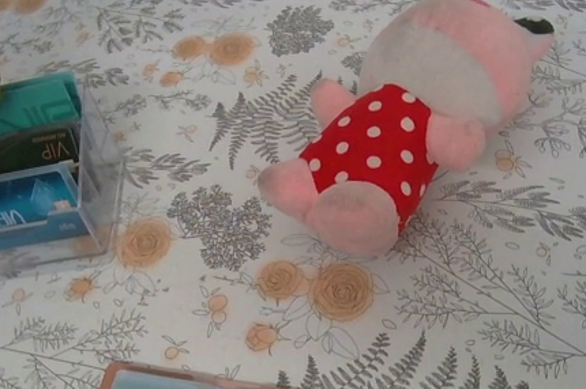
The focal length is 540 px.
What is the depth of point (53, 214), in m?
0.375
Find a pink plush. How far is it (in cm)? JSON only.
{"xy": [447, 68], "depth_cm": 30.3}
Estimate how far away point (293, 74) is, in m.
0.435
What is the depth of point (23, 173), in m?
0.362
